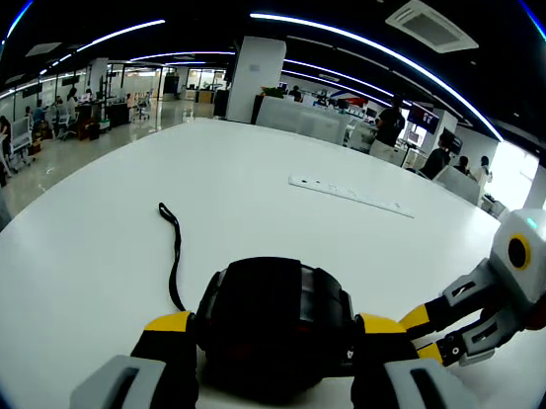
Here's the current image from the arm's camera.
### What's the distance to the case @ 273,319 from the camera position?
7.0 centimetres

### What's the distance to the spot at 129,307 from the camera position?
12.4 centimetres

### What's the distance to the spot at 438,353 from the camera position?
8.7 centimetres

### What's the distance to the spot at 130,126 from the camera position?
350.9 centimetres

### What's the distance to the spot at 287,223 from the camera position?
27.4 centimetres

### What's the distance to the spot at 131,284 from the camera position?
14.4 centimetres

